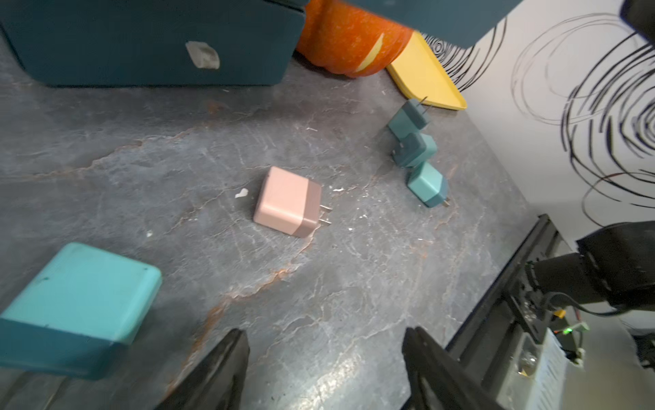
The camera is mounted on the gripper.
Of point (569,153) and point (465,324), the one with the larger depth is point (569,153).
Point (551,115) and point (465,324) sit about 22 in from each other.
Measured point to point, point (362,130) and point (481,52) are 21 in apart.
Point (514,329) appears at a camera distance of 11 in.
